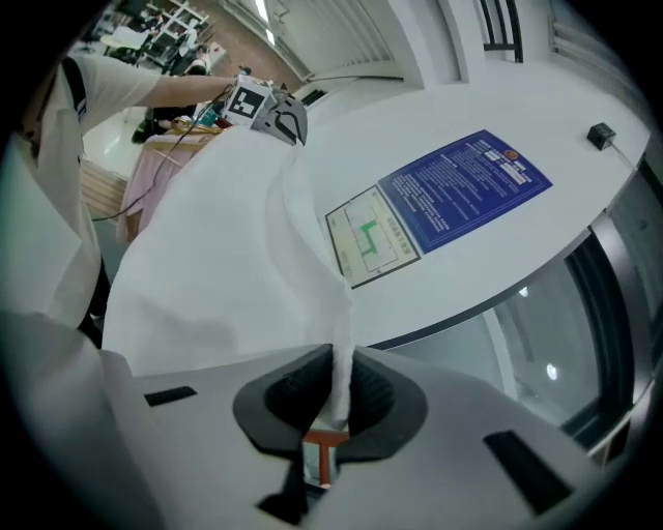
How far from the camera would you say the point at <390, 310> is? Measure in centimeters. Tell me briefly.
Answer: The point at <390, 310> appears at a camera distance of 36.0 centimeters.
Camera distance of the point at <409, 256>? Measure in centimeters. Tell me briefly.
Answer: The estimated depth of the point at <409, 256> from the camera is 36.4 centimeters.
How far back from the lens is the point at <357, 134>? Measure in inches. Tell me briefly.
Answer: The estimated depth of the point at <357, 134> from the camera is 26.5 inches.
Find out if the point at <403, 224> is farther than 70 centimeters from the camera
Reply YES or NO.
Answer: NO
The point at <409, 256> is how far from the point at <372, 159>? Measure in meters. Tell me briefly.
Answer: Taking depth into account, the point at <372, 159> and the point at <409, 256> are 0.435 meters apart.
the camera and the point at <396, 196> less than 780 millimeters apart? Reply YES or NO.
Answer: YES
